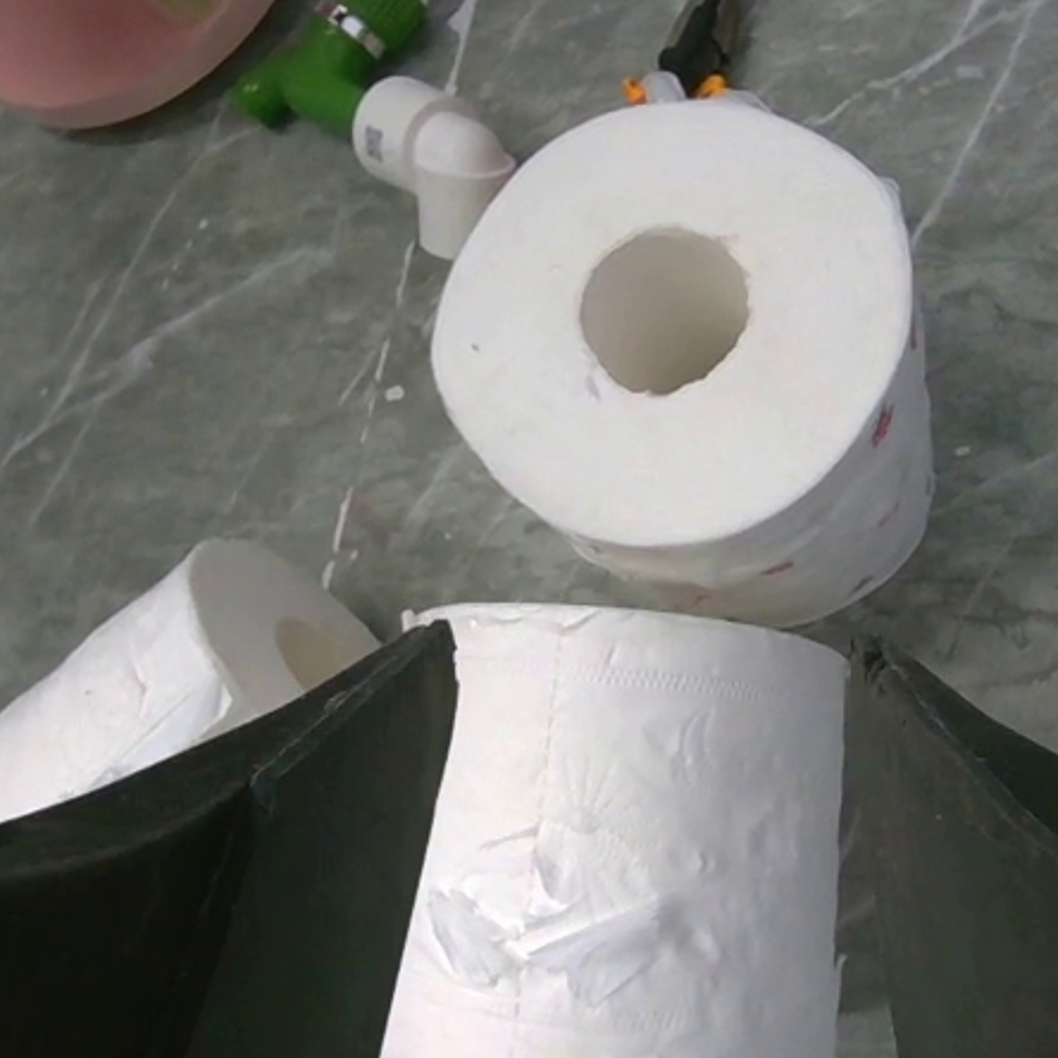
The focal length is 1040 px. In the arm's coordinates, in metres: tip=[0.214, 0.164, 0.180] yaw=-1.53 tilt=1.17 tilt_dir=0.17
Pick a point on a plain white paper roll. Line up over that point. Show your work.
Plain white paper roll: at (618, 971)
Where the gripper would land: (766, 712)
Gap right in the picture ≈ -0.027 m
Gap up in the picture ≈ -0.051 m
Picture right, in the arm's axes = (cos(yaw), sin(yaw)) = (cos(-1.53), sin(-1.53)) = (0.041, -0.999)
Picture up, in the arm's axes = (-sin(yaw), cos(yaw)) = (0.999, 0.041)
Move = gap right · picture right + gap up · picture up = -0.027 · (0.041, -0.999) + (-0.051) · (0.999, 0.041) = (-0.052, 0.025) m
New position = tip + move = (0.214, 0.164) + (-0.052, 0.025) = (0.162, 0.189) m
Length of the move = √((-0.052)² + 0.025²) = 0.058 m
Lined up already (within 0.02 m)? 0.058 ≥ 0.02, so no
